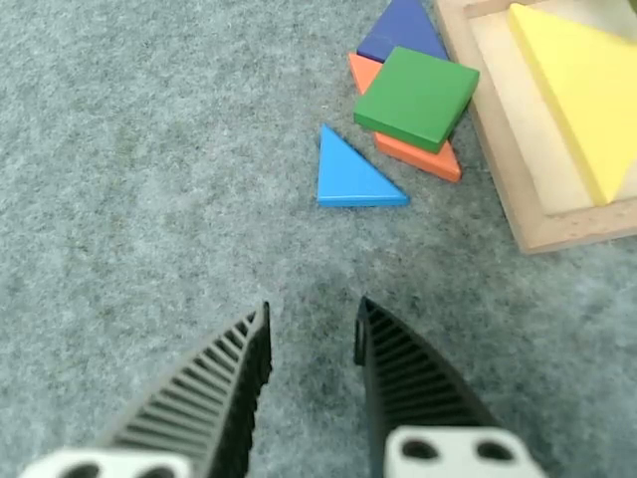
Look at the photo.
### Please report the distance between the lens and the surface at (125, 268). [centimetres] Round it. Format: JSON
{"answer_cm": 16}

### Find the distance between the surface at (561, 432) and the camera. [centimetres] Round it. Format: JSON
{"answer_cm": 13}

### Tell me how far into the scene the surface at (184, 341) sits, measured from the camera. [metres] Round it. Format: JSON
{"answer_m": 0.15}

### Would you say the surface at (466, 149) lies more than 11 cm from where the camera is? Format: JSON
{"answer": true}

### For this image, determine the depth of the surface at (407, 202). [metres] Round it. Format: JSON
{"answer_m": 0.16}

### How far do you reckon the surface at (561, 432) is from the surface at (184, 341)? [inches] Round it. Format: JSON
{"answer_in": 5}

